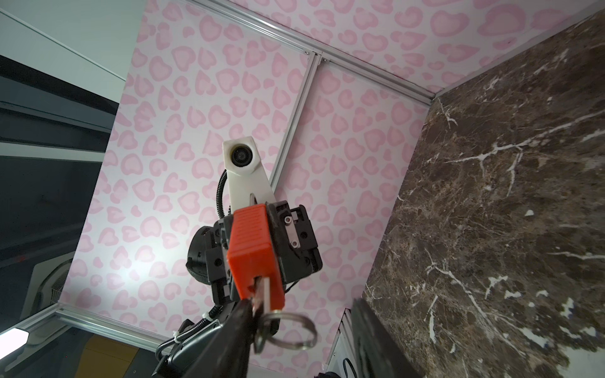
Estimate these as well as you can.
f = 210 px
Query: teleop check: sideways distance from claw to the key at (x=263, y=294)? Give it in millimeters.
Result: Left: 17 mm.
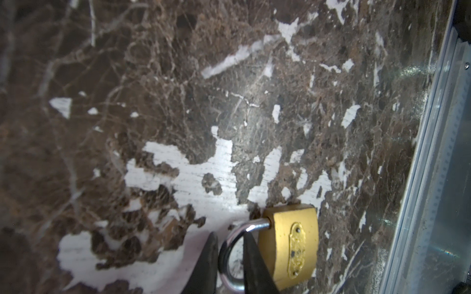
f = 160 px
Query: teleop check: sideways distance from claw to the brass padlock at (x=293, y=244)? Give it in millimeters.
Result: Right: 41 mm.
